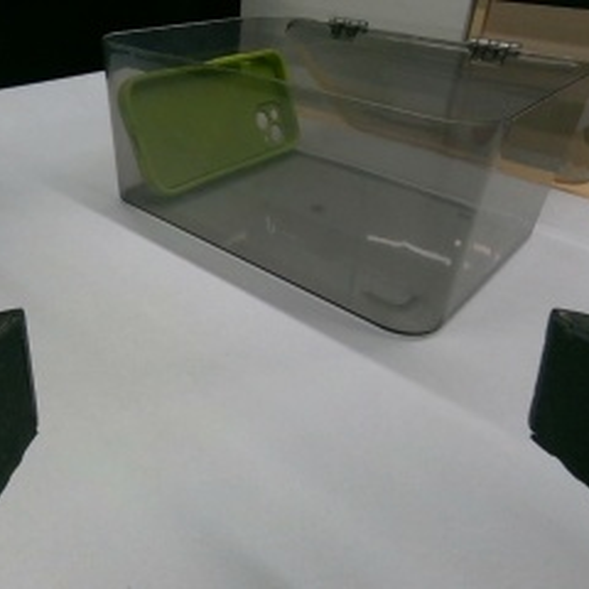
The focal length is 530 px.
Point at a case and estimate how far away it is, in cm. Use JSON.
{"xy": [204, 119], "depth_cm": 26.7}
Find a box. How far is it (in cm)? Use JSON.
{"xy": [401, 234], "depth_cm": 22.2}
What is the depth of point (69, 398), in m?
0.21
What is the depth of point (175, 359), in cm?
22.8
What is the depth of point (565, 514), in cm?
17.3
